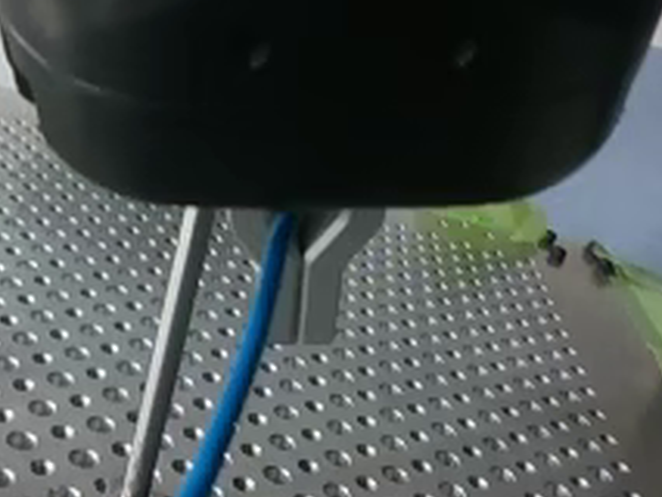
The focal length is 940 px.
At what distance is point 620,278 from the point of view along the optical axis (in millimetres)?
603

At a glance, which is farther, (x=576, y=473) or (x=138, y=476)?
(x=576, y=473)

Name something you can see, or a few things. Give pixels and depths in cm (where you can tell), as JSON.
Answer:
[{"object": "blue cable", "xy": [228, 417]}, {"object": "post", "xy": [166, 368], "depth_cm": 24.3}]

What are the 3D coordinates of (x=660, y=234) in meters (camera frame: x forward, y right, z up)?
(0.769, 0.253, 0.010)

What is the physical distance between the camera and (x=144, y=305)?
386mm

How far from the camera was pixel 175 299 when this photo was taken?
23.6 centimetres

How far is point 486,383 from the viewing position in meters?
0.41

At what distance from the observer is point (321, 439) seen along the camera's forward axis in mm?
331

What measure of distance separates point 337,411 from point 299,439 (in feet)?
0.10

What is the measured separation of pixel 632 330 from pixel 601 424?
12.8 centimetres

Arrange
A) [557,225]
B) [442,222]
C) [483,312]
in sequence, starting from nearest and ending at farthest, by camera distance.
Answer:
[483,312] < [442,222] < [557,225]

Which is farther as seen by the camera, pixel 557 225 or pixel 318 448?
pixel 557 225

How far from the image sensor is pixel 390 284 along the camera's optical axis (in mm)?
486

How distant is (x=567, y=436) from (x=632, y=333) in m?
0.15

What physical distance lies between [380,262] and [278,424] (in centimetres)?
19.4

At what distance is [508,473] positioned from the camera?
348 millimetres

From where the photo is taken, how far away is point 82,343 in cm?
34.3

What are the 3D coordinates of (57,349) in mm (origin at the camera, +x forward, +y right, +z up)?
(335, -99, -37)
